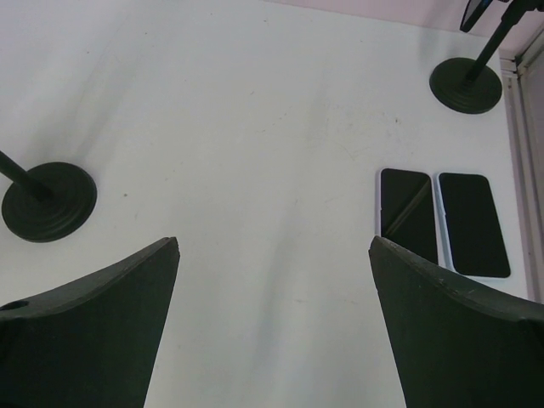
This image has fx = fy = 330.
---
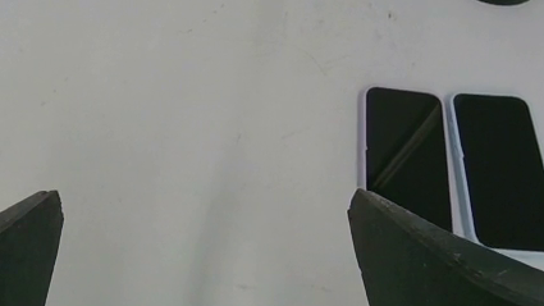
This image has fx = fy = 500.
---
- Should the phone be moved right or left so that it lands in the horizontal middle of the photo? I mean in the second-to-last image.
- Left.
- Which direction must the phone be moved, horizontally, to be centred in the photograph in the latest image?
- Left.
